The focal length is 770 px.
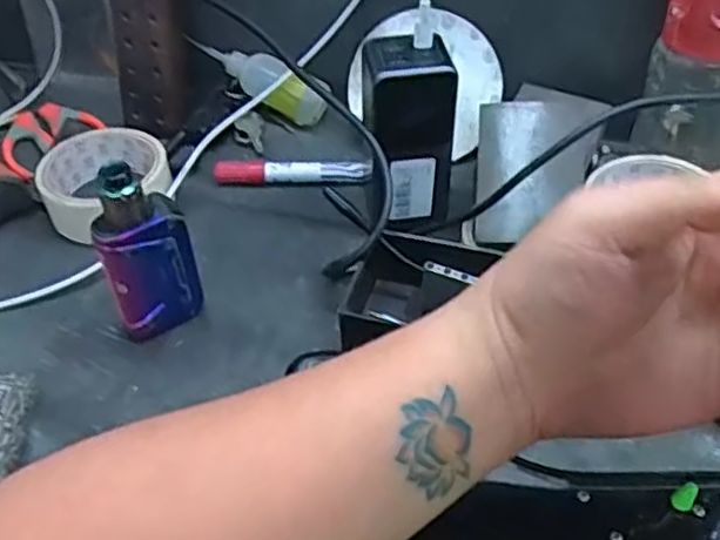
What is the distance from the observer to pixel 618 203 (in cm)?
26.1

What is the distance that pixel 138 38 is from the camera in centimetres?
61.3

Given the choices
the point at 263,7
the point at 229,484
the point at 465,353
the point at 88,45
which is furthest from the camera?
the point at 88,45

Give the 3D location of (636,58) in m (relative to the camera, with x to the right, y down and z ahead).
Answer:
(0.201, -0.155, 0.563)

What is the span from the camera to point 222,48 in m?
0.64

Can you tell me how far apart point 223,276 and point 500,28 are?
27.9 centimetres

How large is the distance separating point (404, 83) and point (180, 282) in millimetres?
186

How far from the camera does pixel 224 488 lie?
25.9 cm

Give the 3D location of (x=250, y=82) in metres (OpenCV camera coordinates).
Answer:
(-0.094, -0.161, 0.662)

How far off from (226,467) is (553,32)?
0.44m

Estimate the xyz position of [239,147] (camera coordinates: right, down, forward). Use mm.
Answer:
(-99, -100, 630)

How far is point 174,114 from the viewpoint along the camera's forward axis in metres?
0.64

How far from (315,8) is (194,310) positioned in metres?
0.28

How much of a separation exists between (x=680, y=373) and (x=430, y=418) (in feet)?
0.34

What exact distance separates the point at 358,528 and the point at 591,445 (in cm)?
19.8

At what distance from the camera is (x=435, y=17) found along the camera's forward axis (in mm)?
598

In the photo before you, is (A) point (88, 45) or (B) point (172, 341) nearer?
(B) point (172, 341)

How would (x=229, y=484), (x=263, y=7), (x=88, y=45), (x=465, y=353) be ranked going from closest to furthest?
(x=229, y=484)
(x=465, y=353)
(x=263, y=7)
(x=88, y=45)

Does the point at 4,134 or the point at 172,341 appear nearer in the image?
the point at 172,341

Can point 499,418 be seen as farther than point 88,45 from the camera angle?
No

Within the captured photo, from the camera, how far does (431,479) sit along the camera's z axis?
11.33 inches

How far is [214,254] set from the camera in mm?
544

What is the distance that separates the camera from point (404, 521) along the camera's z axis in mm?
290
